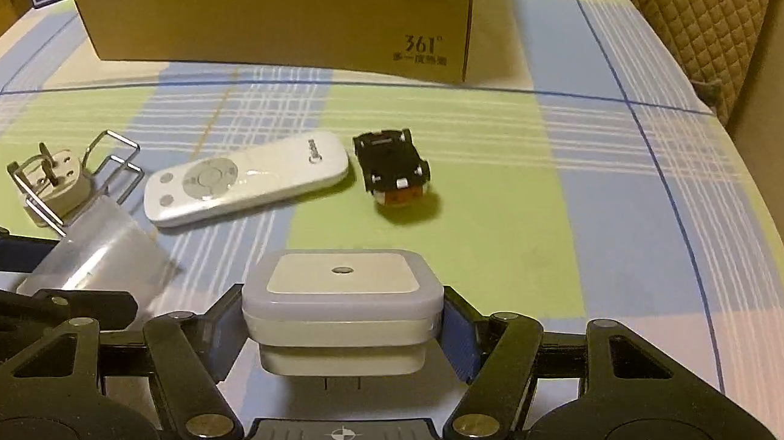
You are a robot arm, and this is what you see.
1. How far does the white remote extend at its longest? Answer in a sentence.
Judging from the image, the white remote is about 11.5 centimetres long.
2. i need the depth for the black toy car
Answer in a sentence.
The photo places the black toy car at a depth of 21.7 centimetres.
